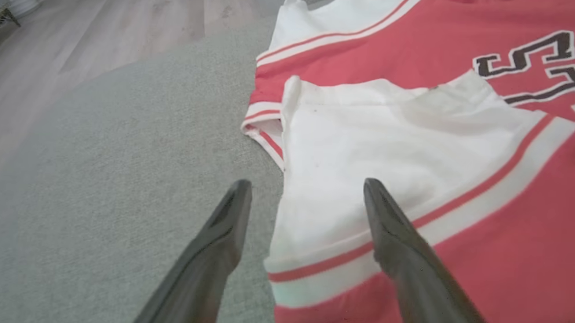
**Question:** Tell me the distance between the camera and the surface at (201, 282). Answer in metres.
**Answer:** That's 0.068 metres.

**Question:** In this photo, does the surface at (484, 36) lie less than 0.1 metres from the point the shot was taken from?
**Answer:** No.

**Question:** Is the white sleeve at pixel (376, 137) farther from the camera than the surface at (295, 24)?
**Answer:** No.

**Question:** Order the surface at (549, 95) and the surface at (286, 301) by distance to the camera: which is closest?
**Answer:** The surface at (286, 301) is closest.

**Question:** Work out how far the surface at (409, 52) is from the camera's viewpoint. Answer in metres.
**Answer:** It's about 0.192 metres away.

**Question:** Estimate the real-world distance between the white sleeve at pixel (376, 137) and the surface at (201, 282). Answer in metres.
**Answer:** Approximately 0.112 metres.

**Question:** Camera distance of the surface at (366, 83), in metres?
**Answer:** Somewhere near 0.181 metres.

